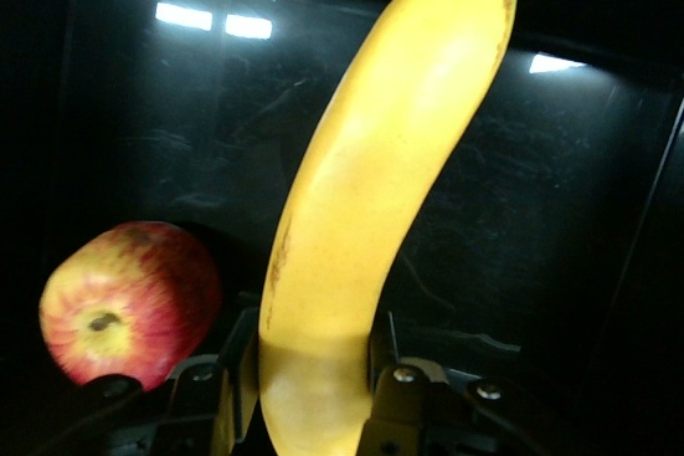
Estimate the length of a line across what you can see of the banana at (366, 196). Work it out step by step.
Actual size ≈ 3.3 cm
Edge pixels: (298, 171), (416, 215)
Size in pixels = sqrt((416 - 298)^2 + (215 - 171)^2) = 126 px
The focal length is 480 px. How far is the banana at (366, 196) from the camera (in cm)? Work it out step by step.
Distance = focal length * actual size / size in pixels = 480 * 3.3 / 126 = 12.6 cm
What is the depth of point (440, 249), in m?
0.241
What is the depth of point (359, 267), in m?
0.123
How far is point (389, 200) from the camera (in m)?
0.118
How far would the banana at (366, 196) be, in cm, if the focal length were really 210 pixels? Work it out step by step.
Distance = focal length * actual size / size in pixels = 210 * 3.3 / 126 = 5.5 cm
